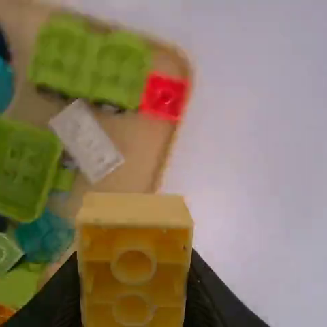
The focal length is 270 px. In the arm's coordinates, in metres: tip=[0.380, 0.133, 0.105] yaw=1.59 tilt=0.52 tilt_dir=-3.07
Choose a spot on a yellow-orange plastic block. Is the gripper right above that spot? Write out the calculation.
Yellow-orange plastic block: at (133, 256)
Where the gripper would land: (133, 262)
Gap right in the picture ≈ 0.000 m
Gap up in the picture ≈ 0.008 m
Picture right, in the arm's axes = (cos(yaw), sin(yaw)) = (cos(1.59), sin(1.59)) = (-0.019, 1.000)
Picture up, in the arm's axes = (-sin(yaw), cos(yaw)) = (-1.000, -0.019)
Move = gap right * picture right + gap up * picture up = 0.000 * (-0.019, 1.000) + 0.008 * (-1.000, -0.019) = (-0.008, 0.000) m
New position = tip + move = (0.380, 0.133) + (-0.008, 0.000) = (0.372, 0.133) m
Distance to move = sqrt((-0.008)^2 + 0.000^2) = 0.008 m
Lined up (within 0.02 m)? 0.008 < 0.02, so yes
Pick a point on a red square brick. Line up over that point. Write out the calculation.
Red square brick: at (165, 96)
Where the gripper would land: (133, 262)
Gap right in the picture ≈ 0.022 m
Gap up in the picture ≈ 0.096 m
Picture right, in the arm's axes = (cos(yaw), sin(yaw)) = (cos(1.59), sin(1.59)) = (-0.019, 1.000)
Picture up, in the arm's axes = (-sin(yaw), cos(yaw)) = (-1.000, -0.019)
Move = gap right * picture right + gap up * picture up = 0.022 * (-0.019, 1.000) + 0.096 * (-1.000, -0.019) = (-0.096, 0.020) m
New position = tip + move = (0.380, 0.133) + (-0.096, 0.020) = (0.284, 0.153) m
Distance to move = sqrt((-0.096)^2 + 0.020^2) = 0.098 m
Lined up before moving (within 0.02 m)? 0.098 >= 0.02, so no
